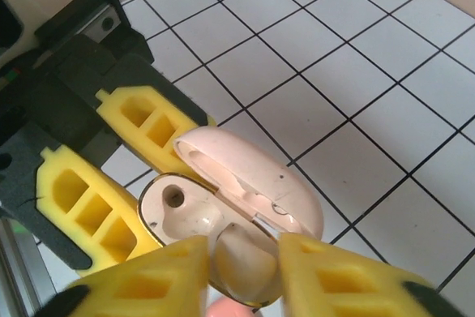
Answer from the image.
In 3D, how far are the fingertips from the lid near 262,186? 0.021 m
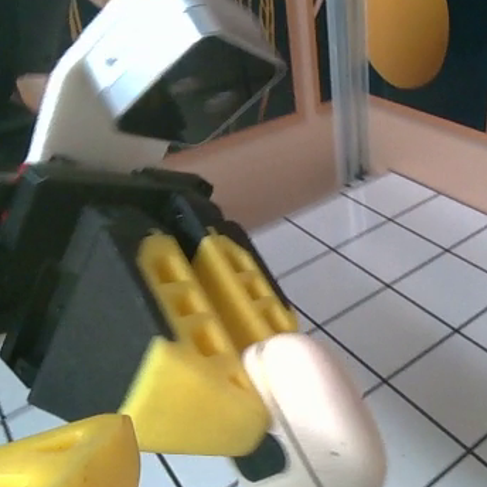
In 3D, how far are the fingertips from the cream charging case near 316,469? 0.055 m
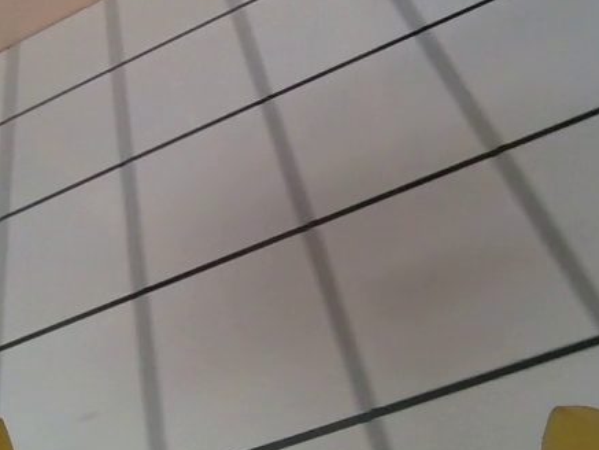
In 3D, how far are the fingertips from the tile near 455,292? 0.168 m
